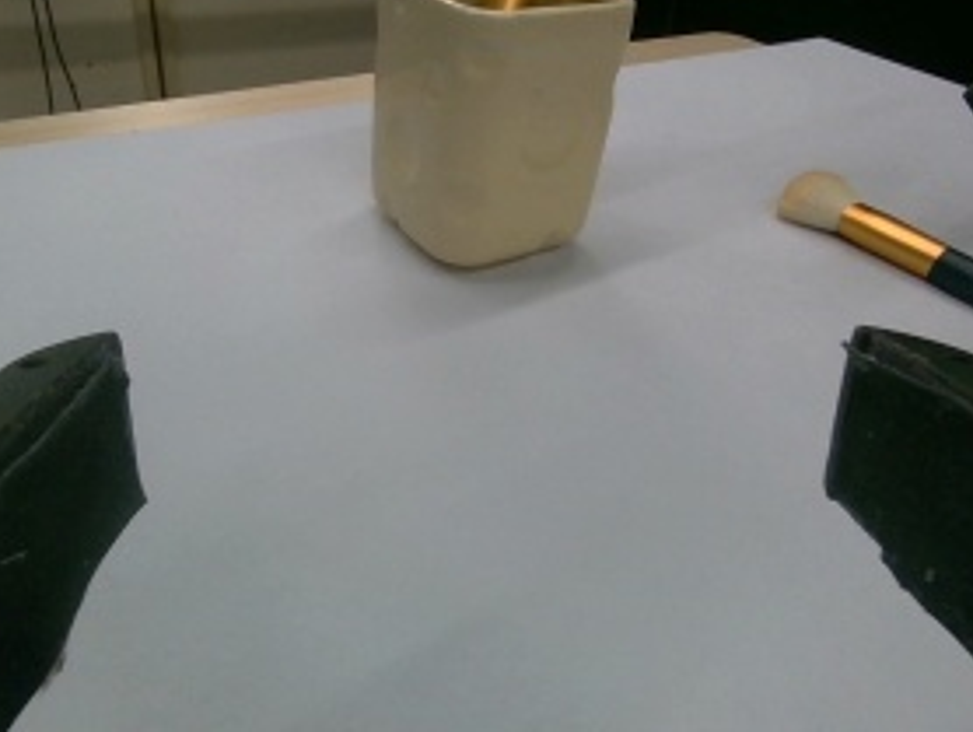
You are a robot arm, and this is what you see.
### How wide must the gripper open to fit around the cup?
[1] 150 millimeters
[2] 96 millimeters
[2]

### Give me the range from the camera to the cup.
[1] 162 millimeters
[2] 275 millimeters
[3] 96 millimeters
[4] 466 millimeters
[2]

